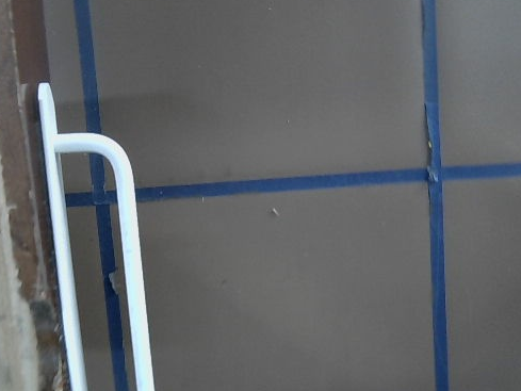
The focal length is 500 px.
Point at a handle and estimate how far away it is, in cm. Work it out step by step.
Position in the image: (58, 145)
Edges: (59, 288), (142, 280)
Apparent size = sqrt((142 - 59)^2 + (288 - 280)^2) = 83 px
True size: about 3.4 cm
Distance from the camera = focal length * true size / apparent size = 500 * 3.4 / 83 = 20.5 cm
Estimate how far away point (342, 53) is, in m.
0.344
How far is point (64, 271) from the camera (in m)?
0.201
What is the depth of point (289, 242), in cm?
35.7
